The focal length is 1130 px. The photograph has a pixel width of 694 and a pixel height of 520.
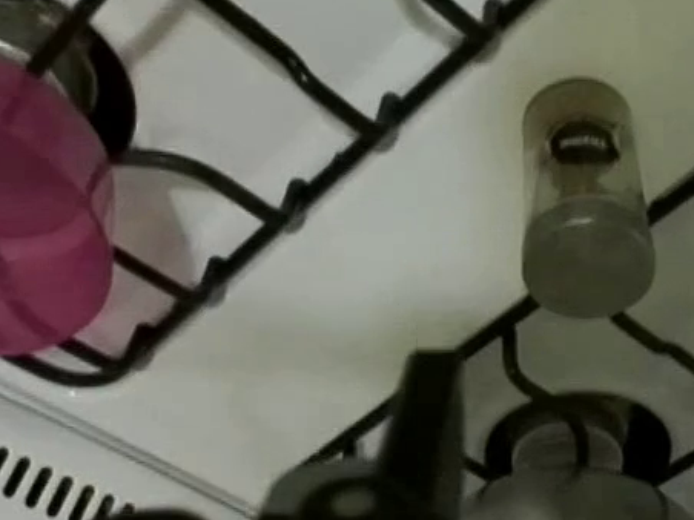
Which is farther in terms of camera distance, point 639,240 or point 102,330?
point 102,330

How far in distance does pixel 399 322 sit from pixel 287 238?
6.5cm

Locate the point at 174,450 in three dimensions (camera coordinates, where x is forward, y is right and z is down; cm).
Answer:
(57.6, -8.2, 9.4)

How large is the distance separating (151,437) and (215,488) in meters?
0.046

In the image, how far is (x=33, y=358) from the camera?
1.755 feet

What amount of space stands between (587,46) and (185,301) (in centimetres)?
20.8

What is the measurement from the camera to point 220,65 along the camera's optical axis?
1.446ft

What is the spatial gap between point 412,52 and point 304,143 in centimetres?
6.2

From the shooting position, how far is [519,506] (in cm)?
47.4

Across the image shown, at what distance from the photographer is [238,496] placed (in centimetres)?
59.5

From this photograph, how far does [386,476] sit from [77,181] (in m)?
0.286

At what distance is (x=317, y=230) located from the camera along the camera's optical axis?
1.558ft

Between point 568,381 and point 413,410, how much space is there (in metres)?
0.392

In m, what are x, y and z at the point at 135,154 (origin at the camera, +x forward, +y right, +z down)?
(0.466, -0.081, -0.042)

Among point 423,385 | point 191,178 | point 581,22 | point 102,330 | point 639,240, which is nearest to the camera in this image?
point 423,385

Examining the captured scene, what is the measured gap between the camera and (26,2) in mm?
438

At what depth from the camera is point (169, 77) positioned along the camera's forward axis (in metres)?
0.447

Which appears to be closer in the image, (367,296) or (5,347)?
(5,347)

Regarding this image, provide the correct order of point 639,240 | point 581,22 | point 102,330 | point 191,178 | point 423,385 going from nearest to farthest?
1. point 423,385
2. point 639,240
3. point 581,22
4. point 191,178
5. point 102,330

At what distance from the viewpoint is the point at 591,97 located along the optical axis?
0.397 metres

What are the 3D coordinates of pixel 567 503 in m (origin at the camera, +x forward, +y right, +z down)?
(0.469, 0.093, 0.104)

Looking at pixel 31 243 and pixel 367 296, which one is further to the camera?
pixel 367 296

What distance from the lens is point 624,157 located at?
14.83 inches
